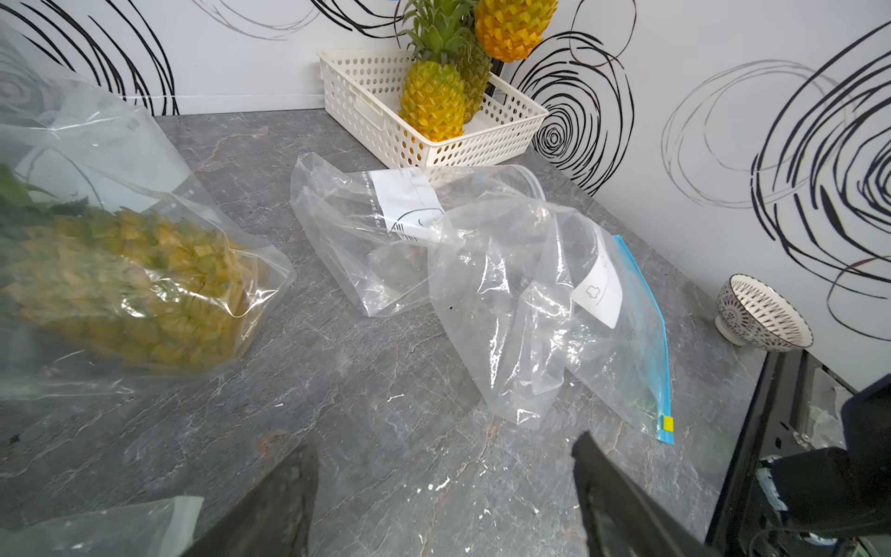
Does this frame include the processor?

nope

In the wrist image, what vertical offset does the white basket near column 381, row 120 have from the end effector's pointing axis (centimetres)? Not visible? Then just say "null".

up by 7.9 centimeters

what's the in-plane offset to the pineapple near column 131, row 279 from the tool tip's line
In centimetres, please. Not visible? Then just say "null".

left by 17.1 centimeters / up by 1.2 centimeters

